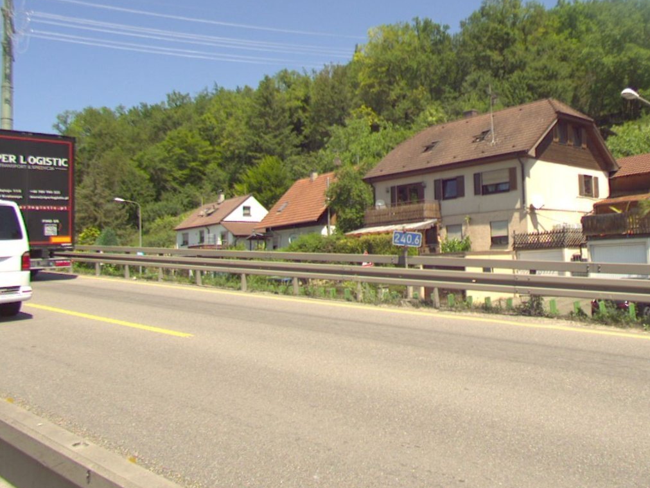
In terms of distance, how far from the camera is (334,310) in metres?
11.6

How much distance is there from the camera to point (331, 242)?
141ft

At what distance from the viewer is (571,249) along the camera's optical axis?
29.5 meters

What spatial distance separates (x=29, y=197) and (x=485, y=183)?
1107 inches

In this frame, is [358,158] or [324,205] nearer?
[324,205]

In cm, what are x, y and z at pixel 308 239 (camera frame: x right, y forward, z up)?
(-96, 4353, 33)

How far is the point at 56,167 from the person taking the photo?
693 inches

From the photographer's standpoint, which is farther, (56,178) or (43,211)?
(56,178)

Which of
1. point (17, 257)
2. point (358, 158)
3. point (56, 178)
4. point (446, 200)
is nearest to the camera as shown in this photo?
point (17, 257)

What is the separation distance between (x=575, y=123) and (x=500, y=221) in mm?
7409

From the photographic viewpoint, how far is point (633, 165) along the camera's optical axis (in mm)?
37593

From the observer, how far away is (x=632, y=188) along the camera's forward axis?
36.7 metres

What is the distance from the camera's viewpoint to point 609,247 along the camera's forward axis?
27.8m

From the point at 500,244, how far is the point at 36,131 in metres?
23.9

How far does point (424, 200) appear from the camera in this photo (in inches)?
1505

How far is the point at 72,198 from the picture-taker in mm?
17978

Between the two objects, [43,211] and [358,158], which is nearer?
[43,211]

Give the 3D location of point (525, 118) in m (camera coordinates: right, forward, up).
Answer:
(11.64, 35.70, 7.02)

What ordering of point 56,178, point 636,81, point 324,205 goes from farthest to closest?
1. point 636,81
2. point 324,205
3. point 56,178

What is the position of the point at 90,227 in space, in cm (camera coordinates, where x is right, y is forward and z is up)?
(-630, 1833, 46)

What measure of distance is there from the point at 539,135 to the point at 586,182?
828 cm

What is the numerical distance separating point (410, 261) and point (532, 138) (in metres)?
9.16

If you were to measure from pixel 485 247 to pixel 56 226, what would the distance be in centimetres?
2794
